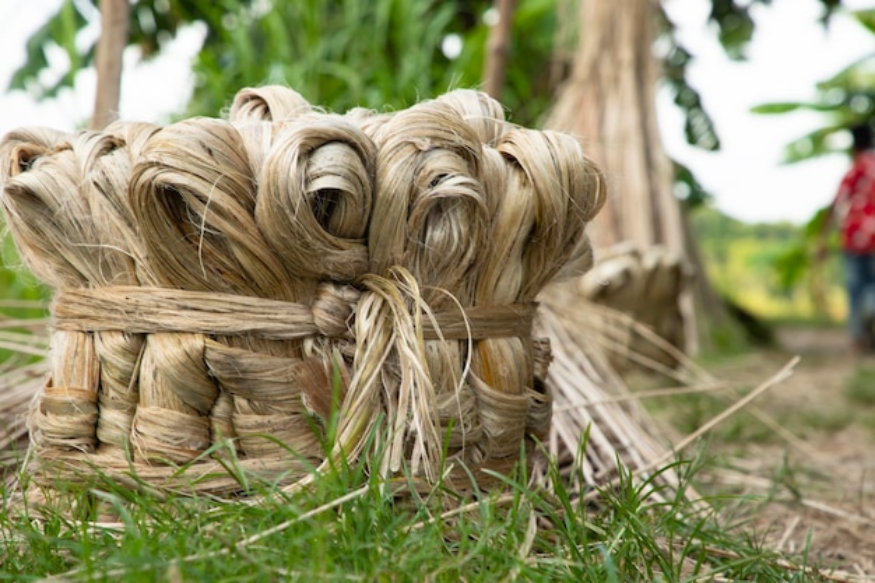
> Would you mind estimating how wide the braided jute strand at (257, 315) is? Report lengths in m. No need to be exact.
0.04
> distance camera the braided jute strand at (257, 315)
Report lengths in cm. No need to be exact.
164
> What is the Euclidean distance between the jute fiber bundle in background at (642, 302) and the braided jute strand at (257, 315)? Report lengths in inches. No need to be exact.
82
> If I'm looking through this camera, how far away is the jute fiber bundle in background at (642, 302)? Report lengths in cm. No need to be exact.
358
